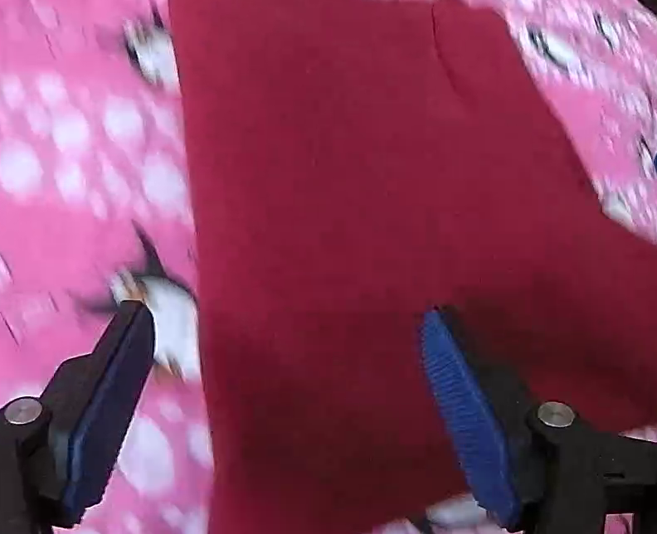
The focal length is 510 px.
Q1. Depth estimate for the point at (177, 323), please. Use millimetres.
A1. About 179 millimetres.

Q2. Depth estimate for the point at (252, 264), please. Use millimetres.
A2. About 158 millimetres.

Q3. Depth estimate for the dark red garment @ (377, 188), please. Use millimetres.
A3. About 178 millimetres.

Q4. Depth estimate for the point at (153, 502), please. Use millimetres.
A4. About 146 millimetres.

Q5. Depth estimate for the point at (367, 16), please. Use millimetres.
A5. About 224 millimetres.

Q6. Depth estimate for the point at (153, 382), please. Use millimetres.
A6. About 165 millimetres.

